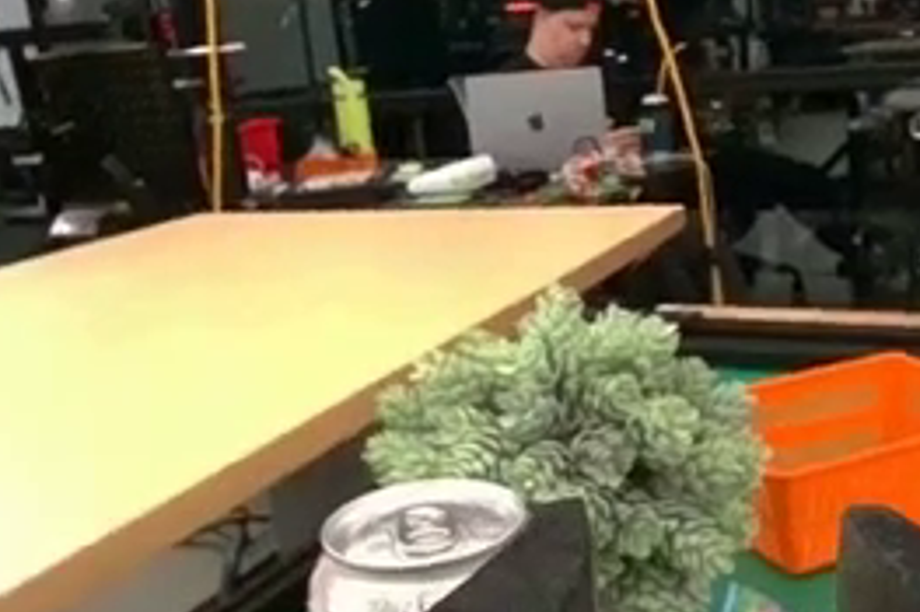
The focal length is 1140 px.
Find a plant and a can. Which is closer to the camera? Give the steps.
Plant: at (564, 410), depth ≈ 39.5 cm
Can: at (418, 533), depth ≈ 29.8 cm
Comparison: 29.8 < 39.5
Closer: can
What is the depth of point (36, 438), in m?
0.72
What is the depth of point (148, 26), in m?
2.35
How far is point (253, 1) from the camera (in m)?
3.26
